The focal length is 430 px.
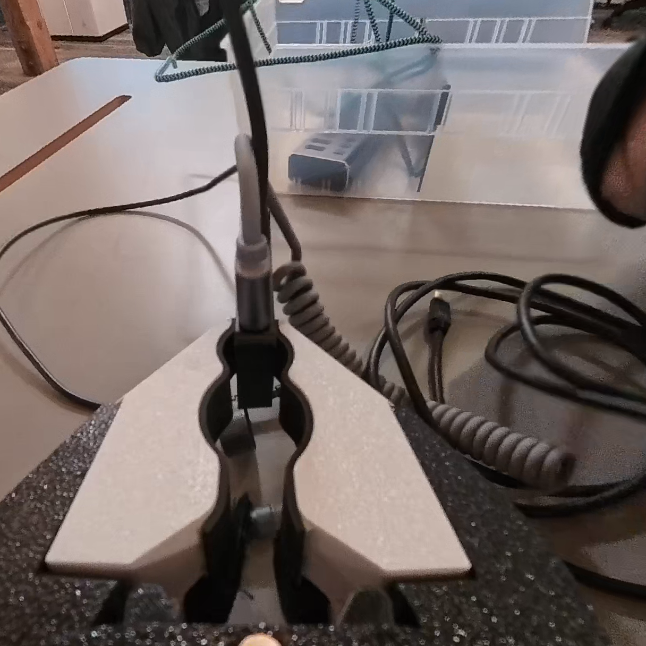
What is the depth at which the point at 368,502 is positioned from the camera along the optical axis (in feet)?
0.238

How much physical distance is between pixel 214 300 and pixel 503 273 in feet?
0.601

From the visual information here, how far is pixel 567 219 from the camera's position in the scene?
350 mm

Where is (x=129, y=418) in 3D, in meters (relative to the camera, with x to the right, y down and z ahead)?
(-0.041, 0.020, 0.083)

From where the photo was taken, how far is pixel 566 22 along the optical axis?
0.437 metres

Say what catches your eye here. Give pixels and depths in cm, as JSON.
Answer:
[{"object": "grey connector", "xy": [254, 297], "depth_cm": 10.5}]

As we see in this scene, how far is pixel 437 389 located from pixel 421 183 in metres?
0.191

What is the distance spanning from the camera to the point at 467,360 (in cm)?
23.8

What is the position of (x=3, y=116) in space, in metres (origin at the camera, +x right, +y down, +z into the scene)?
(-0.371, -0.237, 0.468)

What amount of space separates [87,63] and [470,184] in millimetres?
602

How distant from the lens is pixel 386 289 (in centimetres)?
27.8

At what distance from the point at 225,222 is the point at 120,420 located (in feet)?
0.865

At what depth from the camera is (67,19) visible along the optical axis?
142.15 inches

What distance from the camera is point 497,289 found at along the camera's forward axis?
274 mm

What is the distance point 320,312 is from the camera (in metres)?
0.179
